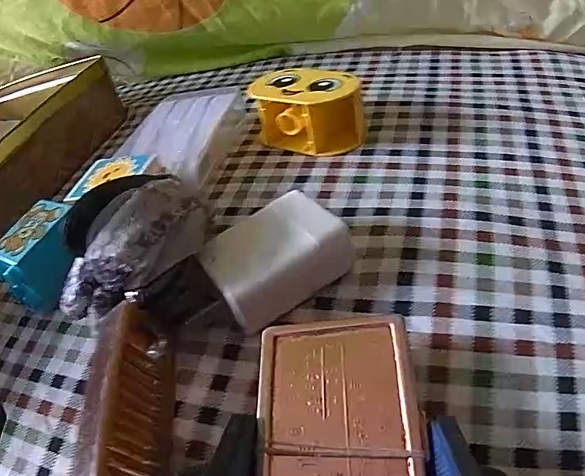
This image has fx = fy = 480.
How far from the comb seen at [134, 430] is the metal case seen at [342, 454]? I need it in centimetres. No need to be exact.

6

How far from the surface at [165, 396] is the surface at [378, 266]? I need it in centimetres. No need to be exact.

9

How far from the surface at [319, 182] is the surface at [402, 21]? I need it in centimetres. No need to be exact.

16

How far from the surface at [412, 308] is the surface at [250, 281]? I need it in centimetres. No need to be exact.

5

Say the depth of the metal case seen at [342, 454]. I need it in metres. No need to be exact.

0.10

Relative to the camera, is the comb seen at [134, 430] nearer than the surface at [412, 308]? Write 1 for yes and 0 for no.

1

